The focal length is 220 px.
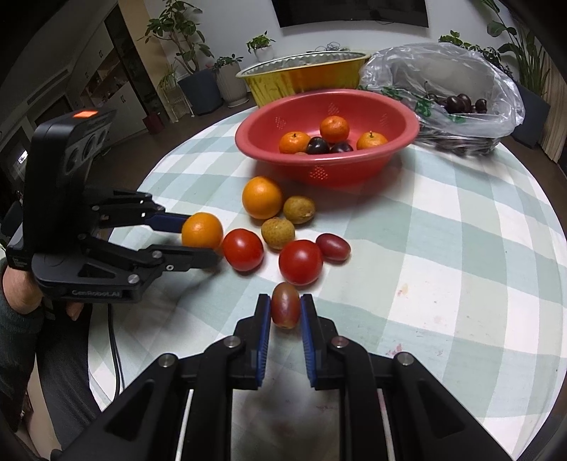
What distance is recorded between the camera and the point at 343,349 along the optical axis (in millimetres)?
75

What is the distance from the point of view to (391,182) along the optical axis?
19.6 centimetres

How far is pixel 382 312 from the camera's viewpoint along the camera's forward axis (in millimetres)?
131

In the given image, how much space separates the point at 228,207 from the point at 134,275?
0.136 meters

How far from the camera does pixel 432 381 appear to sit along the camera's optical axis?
51 mm

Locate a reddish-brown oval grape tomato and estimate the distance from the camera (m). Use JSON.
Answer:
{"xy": [285, 309], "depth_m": 0.120}

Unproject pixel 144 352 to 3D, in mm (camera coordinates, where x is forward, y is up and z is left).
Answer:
(148, -96, 125)

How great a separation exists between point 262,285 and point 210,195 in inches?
5.68

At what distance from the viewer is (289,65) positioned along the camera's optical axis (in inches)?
14.42

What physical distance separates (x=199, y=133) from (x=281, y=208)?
34.0 cm

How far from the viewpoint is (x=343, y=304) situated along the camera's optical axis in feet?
0.465

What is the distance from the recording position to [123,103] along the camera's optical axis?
2183mm

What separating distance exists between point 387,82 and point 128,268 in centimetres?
42.1

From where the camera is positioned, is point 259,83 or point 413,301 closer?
point 413,301

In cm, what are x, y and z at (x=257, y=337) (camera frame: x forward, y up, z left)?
(8.5, -3.8, 1.1)

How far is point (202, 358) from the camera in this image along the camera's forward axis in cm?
6.9

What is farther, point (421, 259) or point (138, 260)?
point (421, 259)
